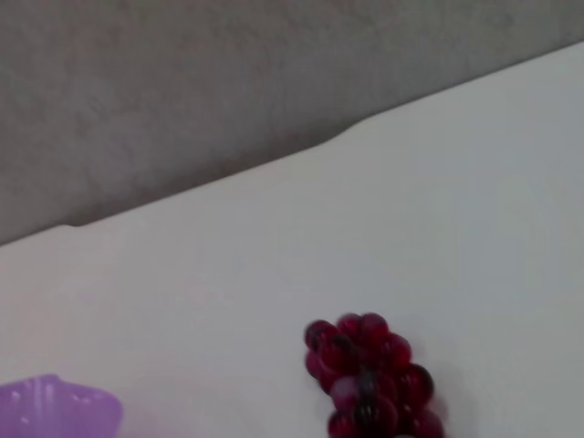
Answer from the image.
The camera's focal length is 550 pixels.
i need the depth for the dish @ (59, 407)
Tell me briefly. 0.322 meters, roughly.
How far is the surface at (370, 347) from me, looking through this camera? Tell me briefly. Roughly 0.281 meters.
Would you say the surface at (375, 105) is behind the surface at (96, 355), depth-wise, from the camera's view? yes
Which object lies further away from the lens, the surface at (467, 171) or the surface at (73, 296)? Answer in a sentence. The farther one is the surface at (73, 296).
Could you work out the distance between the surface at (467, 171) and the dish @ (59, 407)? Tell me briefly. Around 0.313 meters, point to point.
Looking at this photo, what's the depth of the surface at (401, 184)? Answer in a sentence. The camera is 0.433 meters from the surface at (401, 184).
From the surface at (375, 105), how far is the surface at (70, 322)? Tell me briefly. Straight line: 0.347 meters.
